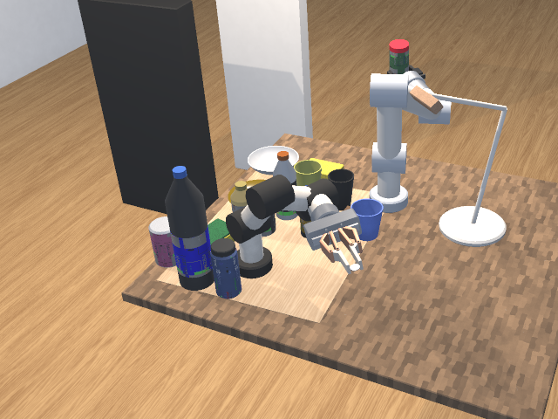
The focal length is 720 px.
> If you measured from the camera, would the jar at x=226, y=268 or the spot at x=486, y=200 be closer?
The jar at x=226, y=268 is nearer.
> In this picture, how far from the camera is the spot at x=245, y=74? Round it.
Estimated at 3.4m.
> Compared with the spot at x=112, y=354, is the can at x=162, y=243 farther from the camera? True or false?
false
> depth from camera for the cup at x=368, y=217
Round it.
Its depth is about 1.8m.
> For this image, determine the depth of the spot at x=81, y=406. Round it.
Approximately 2.4m.
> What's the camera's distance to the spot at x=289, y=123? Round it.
I'd say 3.4m.
